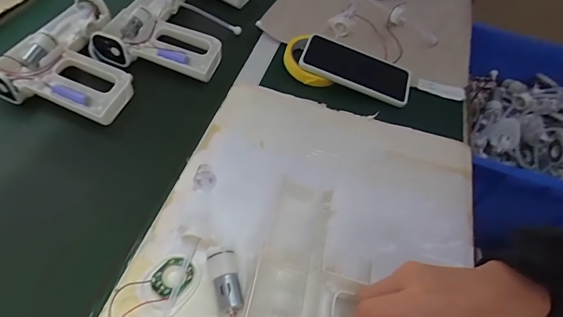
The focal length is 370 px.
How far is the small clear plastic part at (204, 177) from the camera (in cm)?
42.1
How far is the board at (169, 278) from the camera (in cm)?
35.8
